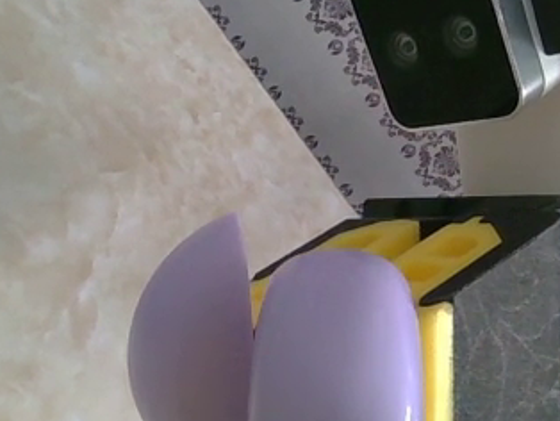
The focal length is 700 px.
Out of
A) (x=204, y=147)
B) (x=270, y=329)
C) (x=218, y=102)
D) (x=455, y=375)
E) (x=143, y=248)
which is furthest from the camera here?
(x=218, y=102)

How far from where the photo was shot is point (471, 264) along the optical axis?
122 millimetres

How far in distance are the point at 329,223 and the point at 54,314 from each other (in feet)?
0.938

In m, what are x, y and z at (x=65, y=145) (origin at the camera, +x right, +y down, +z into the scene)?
(-0.118, -0.036, 0.397)

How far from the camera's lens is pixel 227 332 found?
4.34 inches

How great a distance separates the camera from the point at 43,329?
328 millimetres

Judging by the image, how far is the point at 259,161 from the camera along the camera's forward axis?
0.543 meters

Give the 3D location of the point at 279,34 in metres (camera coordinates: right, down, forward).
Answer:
(0.000, -0.166, 0.671)

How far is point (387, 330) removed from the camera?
7.8cm

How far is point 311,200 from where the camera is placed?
57.4 centimetres

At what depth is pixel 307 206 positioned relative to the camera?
566 mm

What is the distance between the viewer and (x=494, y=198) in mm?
161

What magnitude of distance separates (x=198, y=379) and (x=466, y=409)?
0.044m

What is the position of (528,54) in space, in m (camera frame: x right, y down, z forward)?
(0.055, -0.035, 0.153)

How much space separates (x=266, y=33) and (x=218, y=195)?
25.1 centimetres

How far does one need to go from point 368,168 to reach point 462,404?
58.7cm

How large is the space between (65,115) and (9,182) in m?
0.068

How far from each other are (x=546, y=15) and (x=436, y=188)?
0.535m

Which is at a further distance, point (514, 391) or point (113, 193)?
point (113, 193)

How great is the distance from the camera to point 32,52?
0.413m

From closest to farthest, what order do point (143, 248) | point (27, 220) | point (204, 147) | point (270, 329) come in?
1. point (270, 329)
2. point (27, 220)
3. point (143, 248)
4. point (204, 147)

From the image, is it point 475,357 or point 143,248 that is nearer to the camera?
point 475,357
